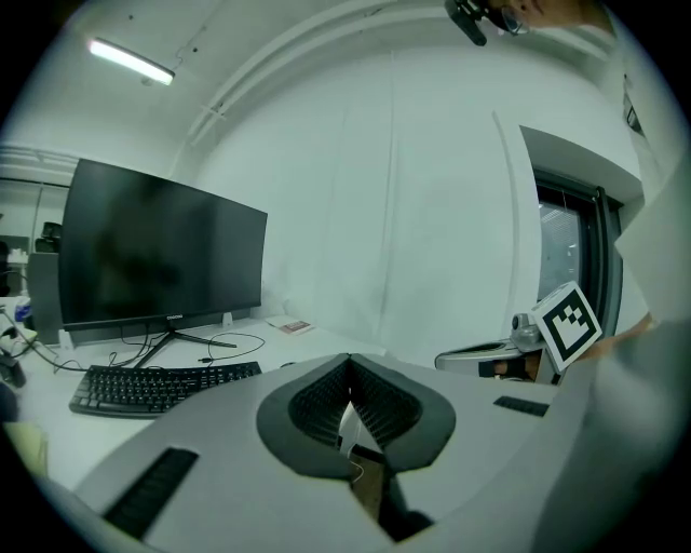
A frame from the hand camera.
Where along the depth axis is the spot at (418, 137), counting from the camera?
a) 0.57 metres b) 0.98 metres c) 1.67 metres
a
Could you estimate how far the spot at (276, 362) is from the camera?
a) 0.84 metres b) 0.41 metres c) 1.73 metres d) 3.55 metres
b
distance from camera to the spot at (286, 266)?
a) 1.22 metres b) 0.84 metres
b
